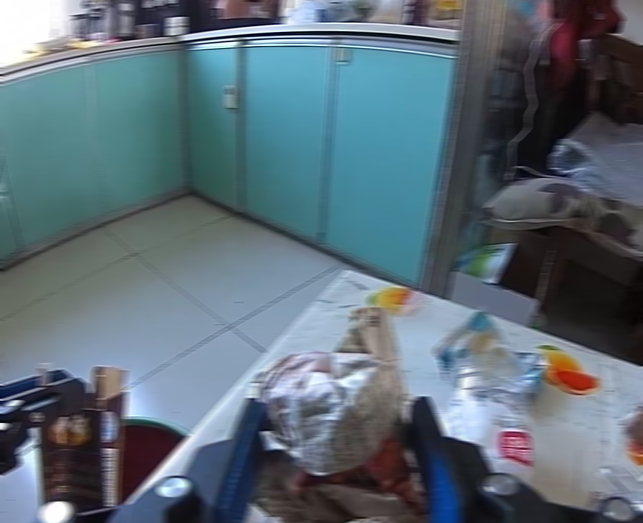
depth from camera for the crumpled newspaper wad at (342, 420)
9.3 cm

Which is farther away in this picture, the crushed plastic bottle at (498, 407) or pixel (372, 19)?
pixel (372, 19)

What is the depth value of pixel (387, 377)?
10.5 cm

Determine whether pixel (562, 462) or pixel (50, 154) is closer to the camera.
pixel (562, 462)

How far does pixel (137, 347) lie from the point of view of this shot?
97.0 cm

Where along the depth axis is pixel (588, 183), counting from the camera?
74.3 cm

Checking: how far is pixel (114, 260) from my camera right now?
134.8 cm

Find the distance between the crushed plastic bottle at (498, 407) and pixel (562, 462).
9.5 cm

